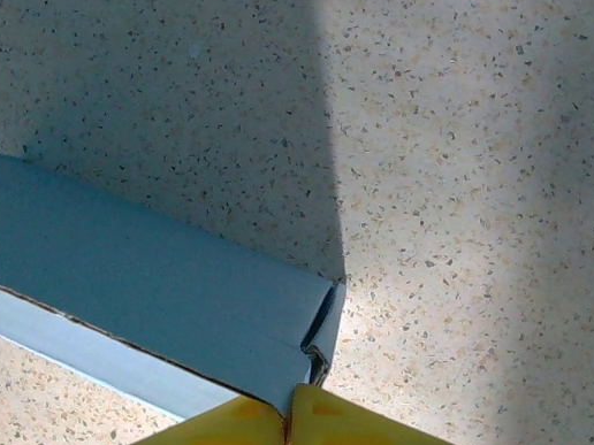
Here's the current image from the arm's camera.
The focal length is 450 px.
In this image, the depth of the spot at x=375, y=277 is roughly 23.3cm.
The image puts the spot at x=177, y=163 at a depth of 24.9cm.
As far as I can tell, the spot at x=551, y=32 is 22.6cm from the camera.
The camera sees the spot at x=168, y=435 at a depth of 6.8cm.
The camera sees the spot at x=564, y=194 at a depth of 22.3cm.
